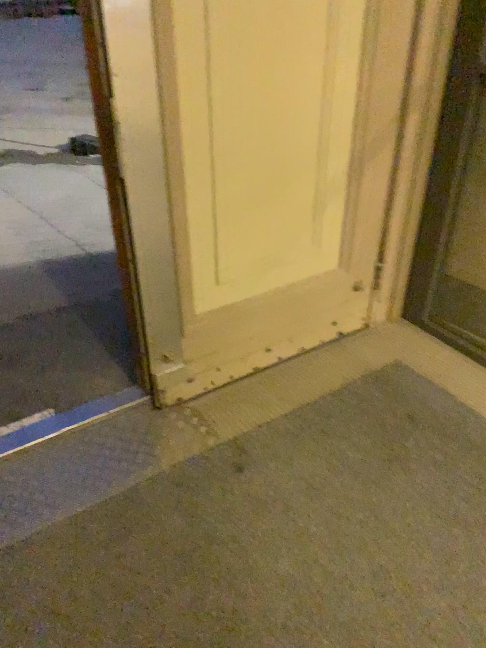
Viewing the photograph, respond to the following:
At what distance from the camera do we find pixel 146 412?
2.05 metres

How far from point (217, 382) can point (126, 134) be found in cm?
106

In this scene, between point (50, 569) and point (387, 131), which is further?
point (387, 131)

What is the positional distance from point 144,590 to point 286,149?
146 cm

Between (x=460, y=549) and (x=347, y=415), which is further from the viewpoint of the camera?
(x=347, y=415)

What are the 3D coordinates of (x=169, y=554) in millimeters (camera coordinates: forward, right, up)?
(1573, -212, -697)

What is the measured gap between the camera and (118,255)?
1749 mm

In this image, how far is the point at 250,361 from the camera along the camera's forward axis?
225 cm

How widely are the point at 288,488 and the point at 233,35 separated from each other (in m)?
1.42

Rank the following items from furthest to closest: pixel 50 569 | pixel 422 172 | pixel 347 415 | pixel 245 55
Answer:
1. pixel 422 172
2. pixel 347 415
3. pixel 245 55
4. pixel 50 569

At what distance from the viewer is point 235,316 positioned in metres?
2.10

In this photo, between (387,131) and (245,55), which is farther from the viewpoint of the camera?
(387,131)

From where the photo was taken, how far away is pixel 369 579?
1.51m

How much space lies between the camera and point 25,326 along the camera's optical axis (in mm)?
2559

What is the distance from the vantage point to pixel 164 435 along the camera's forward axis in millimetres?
1966

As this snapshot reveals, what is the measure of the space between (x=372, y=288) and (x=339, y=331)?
253mm

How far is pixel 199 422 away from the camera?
2.03 m

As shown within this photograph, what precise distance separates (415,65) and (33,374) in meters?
1.93

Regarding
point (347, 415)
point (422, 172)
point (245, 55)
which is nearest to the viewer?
point (245, 55)

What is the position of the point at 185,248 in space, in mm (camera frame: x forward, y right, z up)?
(1819, -194, 234)

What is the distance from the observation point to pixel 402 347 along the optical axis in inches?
96.2

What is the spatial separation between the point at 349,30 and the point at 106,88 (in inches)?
34.1

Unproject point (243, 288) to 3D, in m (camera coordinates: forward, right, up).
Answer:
(2.06, 0.00, 0.11)
